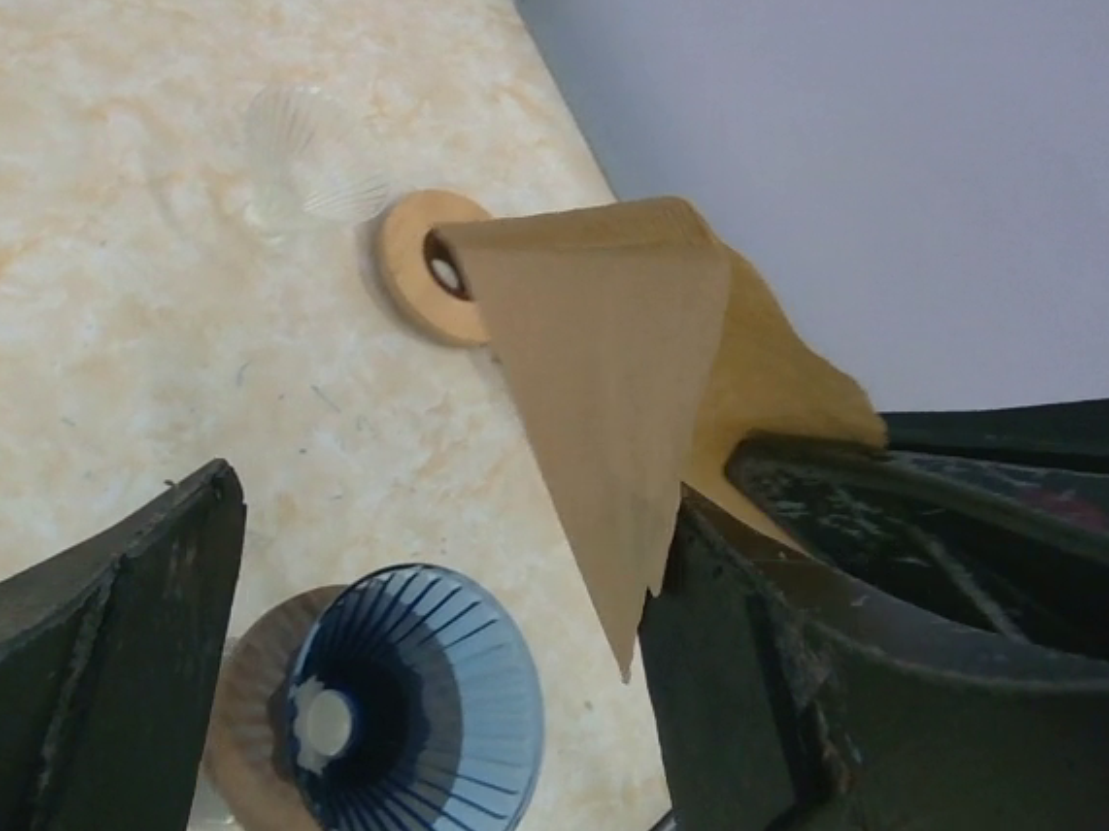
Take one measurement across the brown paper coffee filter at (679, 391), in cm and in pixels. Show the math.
Physical size ≈ 4.8 cm
Endpoints: (535, 451), (799, 342)
Size in pixels = √((799 − 535)² + (451 − 342)²) = 286 px
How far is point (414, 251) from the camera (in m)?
0.576
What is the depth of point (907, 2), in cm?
62.9
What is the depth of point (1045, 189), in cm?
59.5
